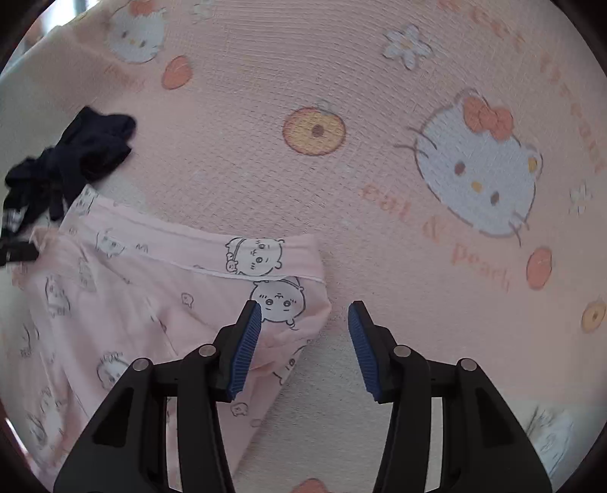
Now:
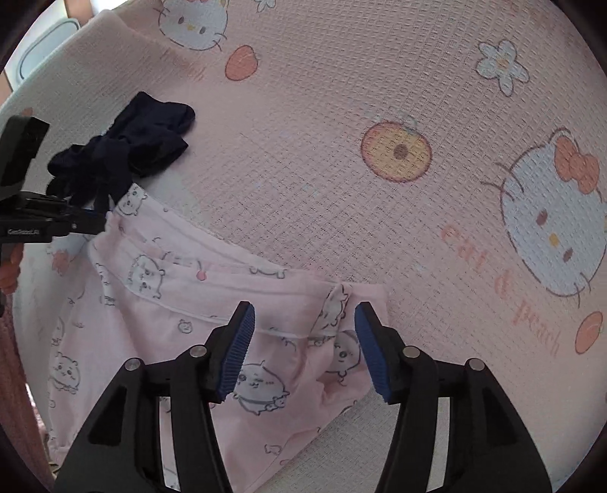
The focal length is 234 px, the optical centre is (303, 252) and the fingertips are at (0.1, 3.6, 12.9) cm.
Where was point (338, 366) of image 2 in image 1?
[285, 315]
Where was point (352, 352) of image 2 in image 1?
[295, 299]
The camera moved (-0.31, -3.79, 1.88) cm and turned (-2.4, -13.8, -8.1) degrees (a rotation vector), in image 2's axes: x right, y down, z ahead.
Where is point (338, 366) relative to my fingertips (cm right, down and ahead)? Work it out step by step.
In image 1: (285, 315)
Lens distortion: too large to triangulate
Estimated depth ~ 13.7 cm
Right of the camera ~ 2.3 cm
Down from the camera ~ 7.4 cm
Offset = (right, down, depth) - fingertips = (2.3, 7.4, 13.7) - (0.1, 3.6, 12.9) = (2.2, 3.8, 0.8) cm
Between the fingers? no
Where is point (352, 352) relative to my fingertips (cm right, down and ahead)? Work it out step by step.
In image 1: (295, 299)
Lens distortion: too large to triangulate
Estimated depth ~ 14.0 cm
Right of the camera ~ 3.2 cm
Down from the camera ~ 6.5 cm
Offset = (right, down, depth) - fingertips = (3.2, 6.5, 14.0) - (0.1, 3.6, 12.9) = (3.1, 2.9, 1.1) cm
Between the fingers? no
